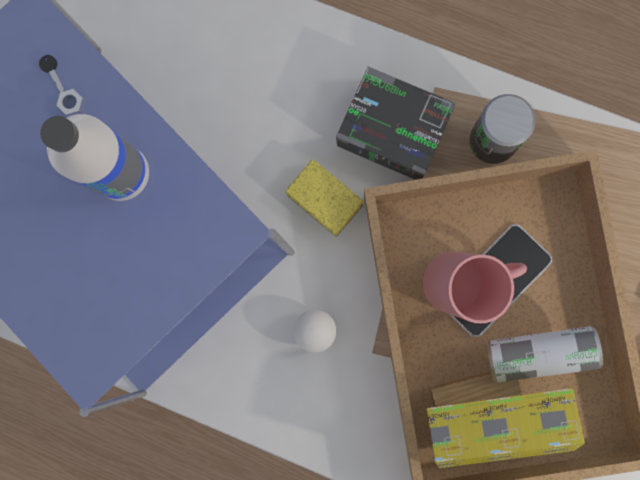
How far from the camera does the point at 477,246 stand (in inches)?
44.14

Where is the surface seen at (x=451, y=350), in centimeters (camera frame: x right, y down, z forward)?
(17.6, 14.8, 110.9)

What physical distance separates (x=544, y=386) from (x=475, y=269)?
0.18 metres

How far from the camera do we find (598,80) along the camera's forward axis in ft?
6.66

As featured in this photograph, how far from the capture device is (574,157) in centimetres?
105.5

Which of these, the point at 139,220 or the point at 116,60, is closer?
the point at 139,220

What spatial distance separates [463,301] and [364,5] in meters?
1.19

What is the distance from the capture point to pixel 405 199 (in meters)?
1.13

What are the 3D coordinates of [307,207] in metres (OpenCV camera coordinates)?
(-0.017, -0.043, 1.104)

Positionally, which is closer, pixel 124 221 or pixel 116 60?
pixel 124 221

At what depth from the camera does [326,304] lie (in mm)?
1128

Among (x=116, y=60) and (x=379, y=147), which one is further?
(x=116, y=60)

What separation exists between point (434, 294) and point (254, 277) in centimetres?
24.9

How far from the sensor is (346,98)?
1.16 metres

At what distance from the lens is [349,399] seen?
3.654 ft

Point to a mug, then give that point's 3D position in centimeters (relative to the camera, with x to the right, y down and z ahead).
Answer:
(471, 285), at (20.1, 6.0, 110.0)

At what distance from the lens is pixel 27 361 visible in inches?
79.89

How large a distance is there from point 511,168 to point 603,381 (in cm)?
31.0

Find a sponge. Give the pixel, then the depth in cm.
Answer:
(324, 197), 110.4 cm
